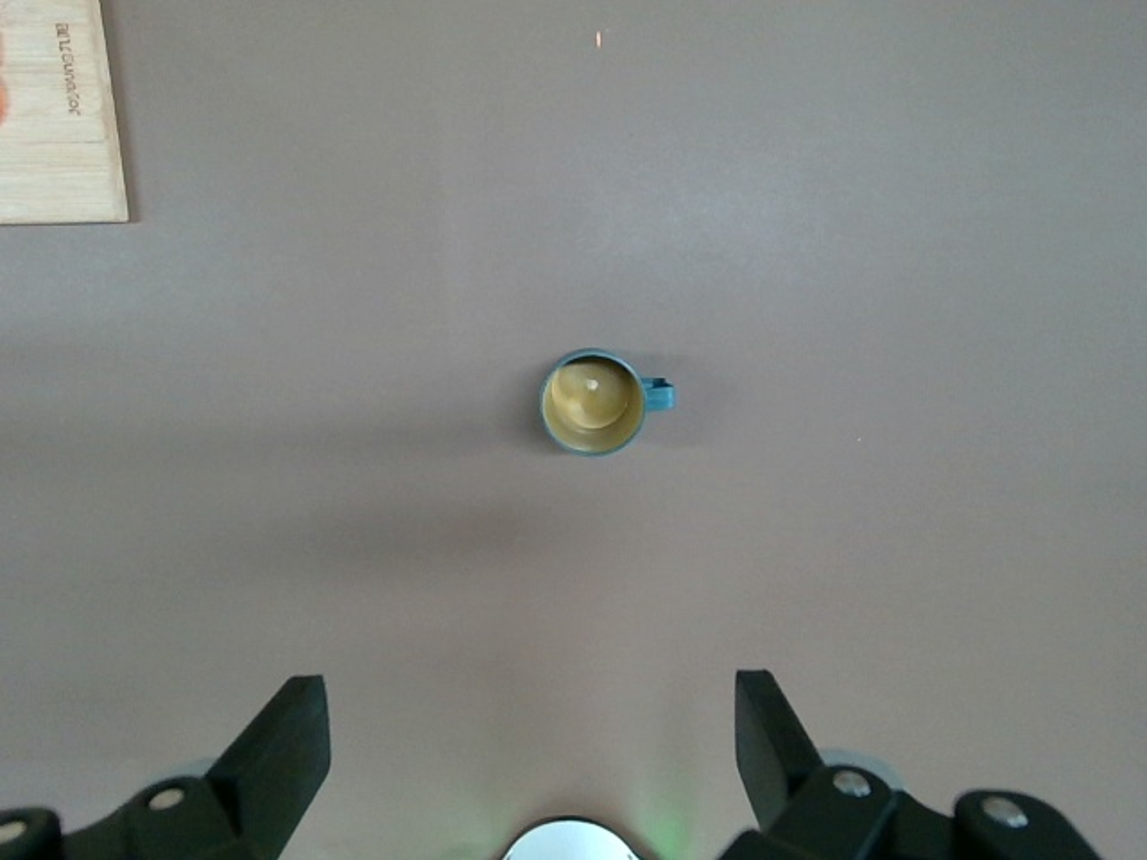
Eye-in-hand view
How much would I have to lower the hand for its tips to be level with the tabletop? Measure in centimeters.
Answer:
The tips are 47.1 centimetres up.
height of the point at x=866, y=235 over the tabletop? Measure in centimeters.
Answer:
It's 0.0 centimetres up.
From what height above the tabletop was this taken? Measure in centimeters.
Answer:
It's 62.0 centimetres up.
